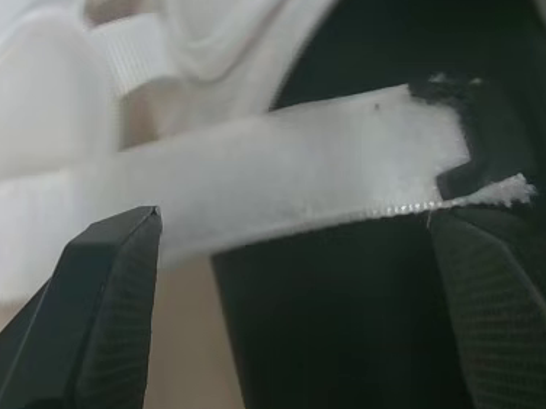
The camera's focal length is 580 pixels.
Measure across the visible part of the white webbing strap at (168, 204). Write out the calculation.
Actual span ≈ 2.4 cm
Opposite edges: (155, 144), (180, 259)
Apparent span = √((180 − 155)² + (259 − 144)²) = 118 px
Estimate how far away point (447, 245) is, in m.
0.100
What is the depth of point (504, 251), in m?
0.074
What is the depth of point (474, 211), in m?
0.094
